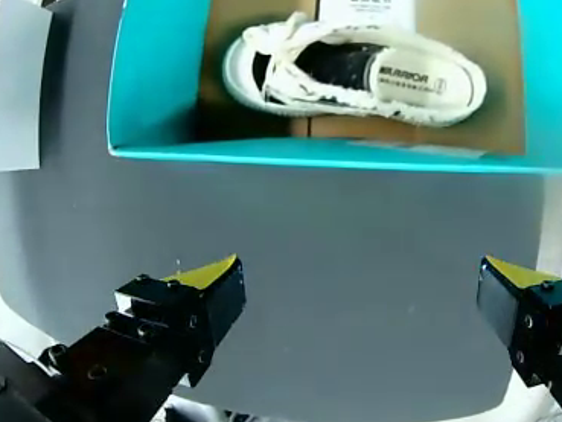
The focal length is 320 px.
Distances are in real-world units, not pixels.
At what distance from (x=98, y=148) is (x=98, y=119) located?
42 mm

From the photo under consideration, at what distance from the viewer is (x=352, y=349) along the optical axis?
0.38 metres

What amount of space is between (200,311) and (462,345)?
1.278 feet

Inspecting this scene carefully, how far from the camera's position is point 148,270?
0.43 m

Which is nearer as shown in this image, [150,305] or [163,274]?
[150,305]

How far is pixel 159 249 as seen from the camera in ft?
1.39

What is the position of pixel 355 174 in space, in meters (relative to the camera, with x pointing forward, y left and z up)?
(0.339, -0.080, 0.039)

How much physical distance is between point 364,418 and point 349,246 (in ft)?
0.94

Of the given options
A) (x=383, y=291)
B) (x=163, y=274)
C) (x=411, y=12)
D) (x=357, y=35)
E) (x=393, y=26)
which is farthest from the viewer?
(x=163, y=274)

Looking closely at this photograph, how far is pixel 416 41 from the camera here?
22.9 centimetres

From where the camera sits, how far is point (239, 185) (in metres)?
0.37

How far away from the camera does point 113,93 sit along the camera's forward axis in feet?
0.73

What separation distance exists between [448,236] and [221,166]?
0.899ft

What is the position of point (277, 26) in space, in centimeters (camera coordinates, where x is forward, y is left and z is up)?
(25.0, 1.0, 15.9)

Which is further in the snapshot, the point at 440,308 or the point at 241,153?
the point at 440,308

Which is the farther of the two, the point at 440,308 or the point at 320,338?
the point at 320,338

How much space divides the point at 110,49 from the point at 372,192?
42.7 cm

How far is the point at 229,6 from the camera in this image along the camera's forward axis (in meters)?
0.33

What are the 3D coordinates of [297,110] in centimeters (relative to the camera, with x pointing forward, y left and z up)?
(30.0, -1.5, 9.6)

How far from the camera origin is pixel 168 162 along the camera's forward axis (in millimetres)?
394

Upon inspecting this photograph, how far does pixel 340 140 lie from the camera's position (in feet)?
1.02

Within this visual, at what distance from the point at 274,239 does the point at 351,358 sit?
0.19 m

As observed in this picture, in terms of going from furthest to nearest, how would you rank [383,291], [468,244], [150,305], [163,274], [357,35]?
[163,274] > [383,291] > [468,244] > [357,35] > [150,305]
